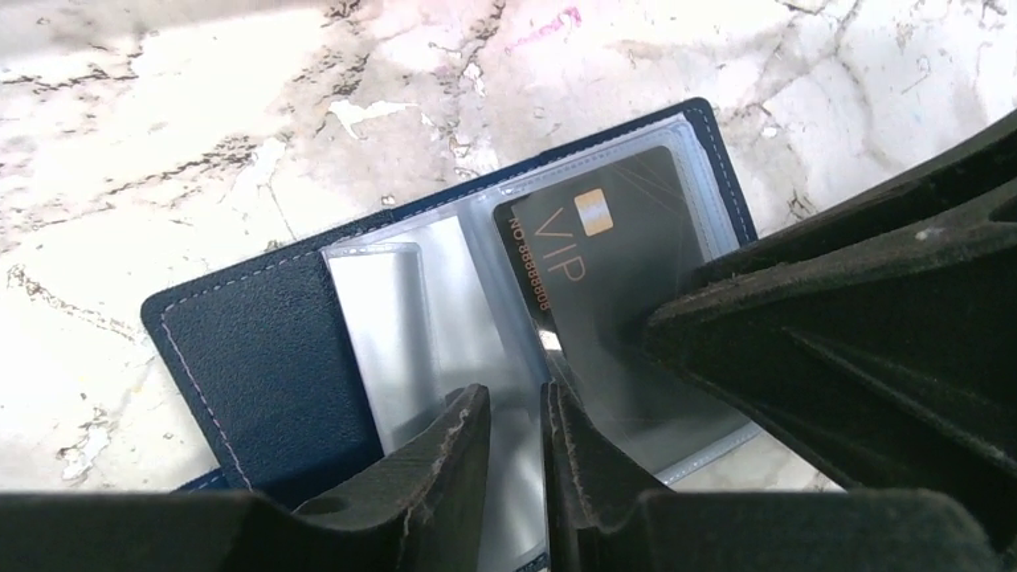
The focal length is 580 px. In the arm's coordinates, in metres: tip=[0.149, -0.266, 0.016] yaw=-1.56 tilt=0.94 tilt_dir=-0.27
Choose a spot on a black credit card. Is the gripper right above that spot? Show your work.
Black credit card: pixel (600, 265)
Spot straight below the gripper: (507, 394)
Gap right in the picture: about 0.026 m
Gap up in the picture: about 0.036 m
Picture right, in the arm's axes = (cos(yaw), sin(yaw)) = (cos(-1.56), sin(-1.56)) = (0.011, -1.000)
Picture up, in the arm's axes = (-sin(yaw), cos(yaw)) = (1.000, 0.011)
Move = gap right * picture right + gap up * picture up = 0.026 * (0.011, -1.000) + 0.036 * (1.000, 0.011) = (0.036, -0.026) m
Goal = tip + move = (0.149, -0.266) + (0.036, -0.026) = (0.185, -0.292) m
Length of the move = sqrt(0.036^2 + (-0.026)^2) = 0.044 m
Lined up (within 0.02 m)? 0.044 >= 0.02, so no
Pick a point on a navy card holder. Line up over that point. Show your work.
Navy card holder: pixel (261, 370)
Spot straight below the gripper: (507, 394)
Gap right in the picture: about -0.060 m
Gap up in the picture: about 0.008 m
Picture right, in the arm's axes = (cos(yaw), sin(yaw)) = (cos(-1.56), sin(-1.56)) = (0.011, -1.000)
Picture up, in the arm's axes = (-sin(yaw), cos(yaw)) = (1.000, 0.011)
Move = gap right * picture right + gap up * picture up = -0.060 * (0.011, -1.000) + 0.008 * (1.000, 0.011) = (0.007, 0.060) m
Goal = tip + move = (0.149, -0.266) + (0.007, 0.060) = (0.156, -0.206) m
Length of the move = sqrt(0.007^2 + 0.060^2) = 0.060 m
Already lined up (within 0.02 m)? 0.060 >= 0.02, so no
